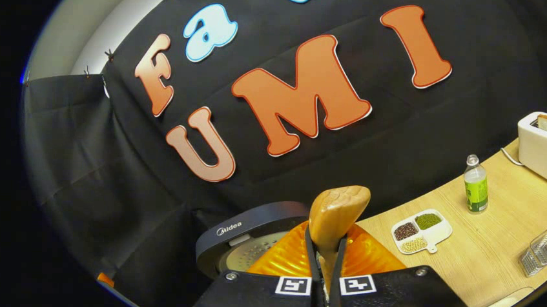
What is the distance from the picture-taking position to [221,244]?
216mm

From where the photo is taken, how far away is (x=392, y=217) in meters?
0.588

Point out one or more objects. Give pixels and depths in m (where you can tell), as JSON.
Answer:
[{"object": "rice cooker", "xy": [247, 233], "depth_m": 0.217}, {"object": "wooden table", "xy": [508, 258]}, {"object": "wooden spoon", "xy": [337, 214], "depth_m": 0.106}, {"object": "green-labelled bottle", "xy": [476, 184], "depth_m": 0.305}, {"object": "small wire rack", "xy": [543, 249]}]

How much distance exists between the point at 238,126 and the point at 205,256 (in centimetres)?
53.3

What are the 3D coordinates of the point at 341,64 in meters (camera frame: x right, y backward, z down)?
(0.185, -0.514, -0.289)

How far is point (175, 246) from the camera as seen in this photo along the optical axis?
30.93 inches

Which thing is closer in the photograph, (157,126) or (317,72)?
(317,72)

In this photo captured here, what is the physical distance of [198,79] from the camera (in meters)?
0.668

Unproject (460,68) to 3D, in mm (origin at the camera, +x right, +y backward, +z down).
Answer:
(574, -394, -291)

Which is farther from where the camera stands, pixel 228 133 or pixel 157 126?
pixel 157 126

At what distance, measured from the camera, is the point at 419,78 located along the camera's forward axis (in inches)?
18.12

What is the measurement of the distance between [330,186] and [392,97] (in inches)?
15.37

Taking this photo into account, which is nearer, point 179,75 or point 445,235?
point 445,235

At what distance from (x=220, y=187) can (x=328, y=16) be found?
2.664 ft

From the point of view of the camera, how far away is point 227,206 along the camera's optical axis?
35.86 inches

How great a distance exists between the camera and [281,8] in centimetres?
49.5

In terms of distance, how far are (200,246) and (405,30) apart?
74.6 cm

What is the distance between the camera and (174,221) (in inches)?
34.38
